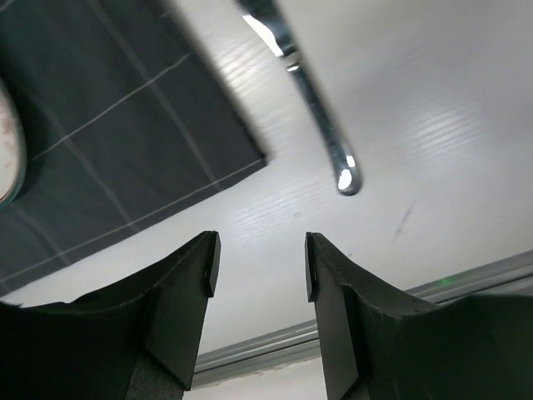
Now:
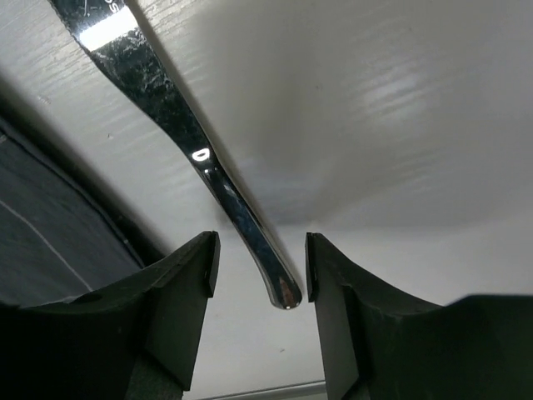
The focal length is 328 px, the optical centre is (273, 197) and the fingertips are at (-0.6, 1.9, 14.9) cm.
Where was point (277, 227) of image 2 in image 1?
[341, 114]
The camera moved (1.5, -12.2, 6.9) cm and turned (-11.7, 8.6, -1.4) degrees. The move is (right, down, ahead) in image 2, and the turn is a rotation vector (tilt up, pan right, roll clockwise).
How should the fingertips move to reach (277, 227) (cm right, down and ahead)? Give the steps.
In image 1: (341, 114)
Lens distortion: small
Corrected for the turn = (341, 114) rotated by (11.7, -8.6, 1.4) degrees = (297, 42)
Shift in y = 42 - 227 = -185 px
Pixels from centre = 42 - 197 = -155 px
Depth = (focal length × move down - pixels from centre × move ahead) / shift = (328 × (-12.2) - (-155) × 6.9) / (-185) = (-4001.6 - (-1069.5)) / (-185) = -2932.1 / (-185) = 15.8 cm
Right of the camera = (x - centre x) × depth / focal length = (277 - 273) × 15.8 / 328 = 0.2 cm
Down from the camera = (y - centre y) × depth / focal length = (227 - 197) × 15.8 / 328 = 1.4 cm
From the fingertips = (right, down, depth) - fingertips = (0.2, 1.4, 15.8) - (-0.6, 1.9, 14.9) = (0.8, -0.5, 0.9) cm
Between the fingers? maybe
